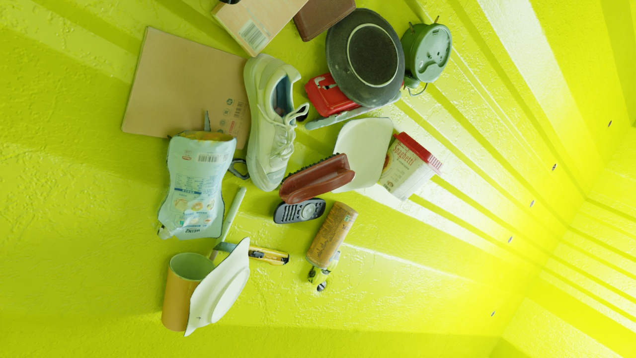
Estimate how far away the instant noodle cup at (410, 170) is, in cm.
103.4
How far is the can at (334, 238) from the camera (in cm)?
99.8
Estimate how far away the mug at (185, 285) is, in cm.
78.9
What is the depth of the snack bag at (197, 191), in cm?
71.7
